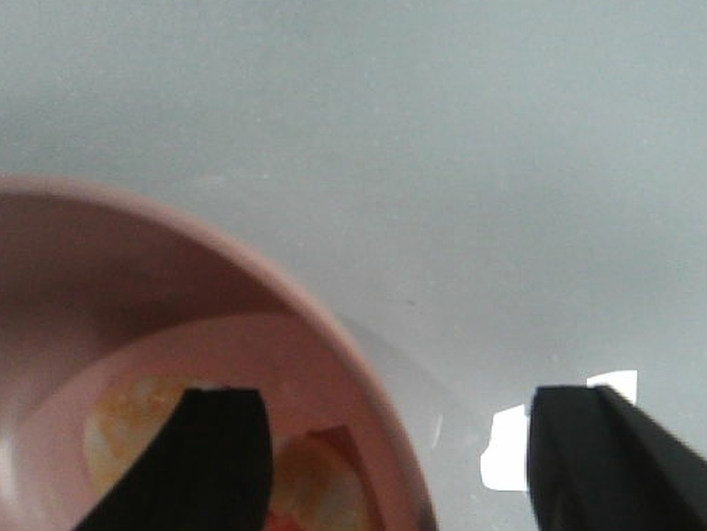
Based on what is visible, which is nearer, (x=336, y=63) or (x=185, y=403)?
(x=185, y=403)

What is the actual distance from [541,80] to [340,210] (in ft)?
0.182

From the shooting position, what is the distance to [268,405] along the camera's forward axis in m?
0.156

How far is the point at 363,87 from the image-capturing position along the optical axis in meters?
0.159

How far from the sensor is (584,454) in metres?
0.093

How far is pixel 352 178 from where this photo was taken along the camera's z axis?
160 mm

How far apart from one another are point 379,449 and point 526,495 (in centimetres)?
4.1

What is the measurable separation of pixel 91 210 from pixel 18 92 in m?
0.045

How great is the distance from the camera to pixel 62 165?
6.53 inches

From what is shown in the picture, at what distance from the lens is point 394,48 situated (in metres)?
0.159

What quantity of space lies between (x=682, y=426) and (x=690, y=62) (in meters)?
0.085

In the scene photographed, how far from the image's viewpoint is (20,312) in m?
0.149

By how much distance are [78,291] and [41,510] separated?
60mm

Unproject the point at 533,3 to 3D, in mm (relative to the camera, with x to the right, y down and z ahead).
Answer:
(41, -60, 156)

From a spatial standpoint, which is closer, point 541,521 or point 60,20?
point 541,521

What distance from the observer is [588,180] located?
0.521ft

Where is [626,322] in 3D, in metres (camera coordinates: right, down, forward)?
(0.065, 0.013, 0.161)

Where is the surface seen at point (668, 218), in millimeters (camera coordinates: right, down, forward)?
(73, -11, 158)

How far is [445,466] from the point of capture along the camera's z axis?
6.65 inches

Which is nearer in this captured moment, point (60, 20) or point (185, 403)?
point (185, 403)

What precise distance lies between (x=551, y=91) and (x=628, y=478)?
9.7cm
